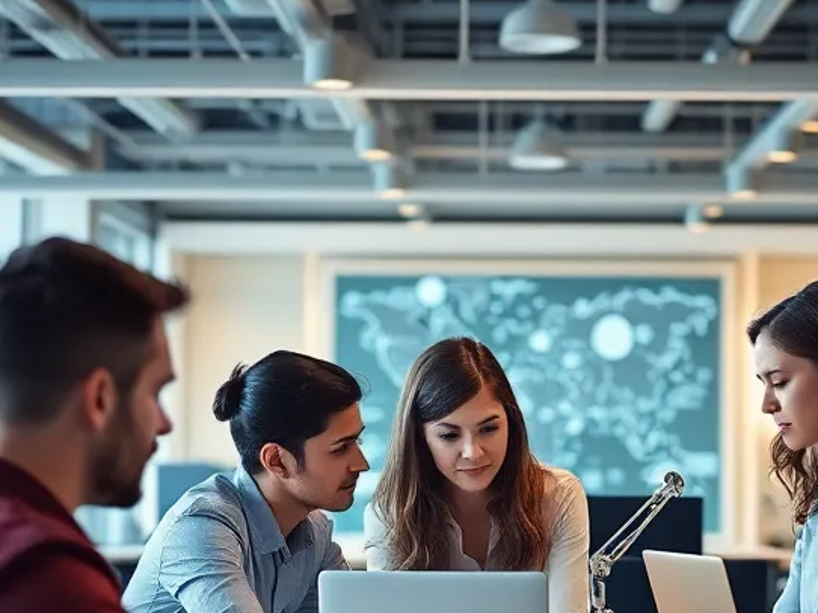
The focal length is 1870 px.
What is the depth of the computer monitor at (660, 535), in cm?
552.7
